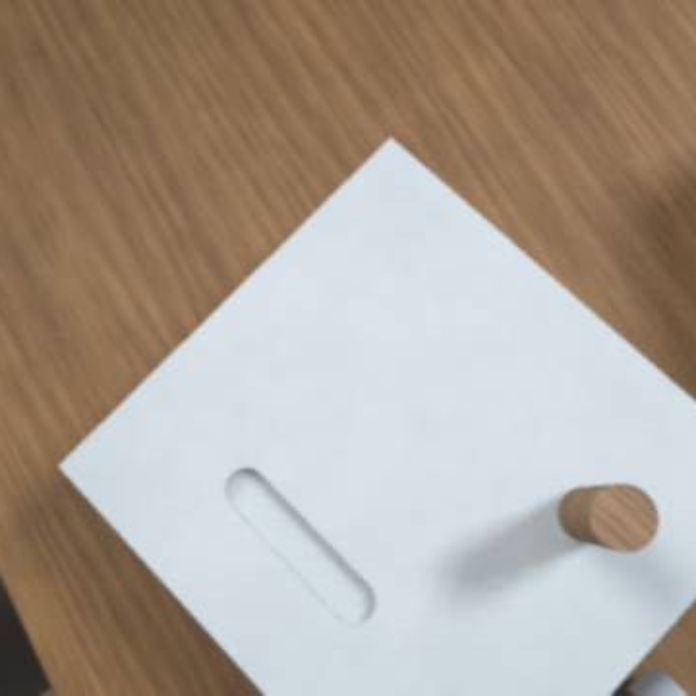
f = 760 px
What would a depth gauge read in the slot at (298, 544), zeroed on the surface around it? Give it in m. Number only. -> 0.006
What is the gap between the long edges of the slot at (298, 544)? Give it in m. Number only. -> 0.017
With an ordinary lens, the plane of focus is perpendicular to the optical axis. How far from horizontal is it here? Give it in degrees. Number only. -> 12
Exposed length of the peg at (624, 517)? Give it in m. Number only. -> 0.057
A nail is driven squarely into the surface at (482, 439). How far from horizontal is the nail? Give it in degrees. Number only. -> 90
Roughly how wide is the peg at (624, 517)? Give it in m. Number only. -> 0.021
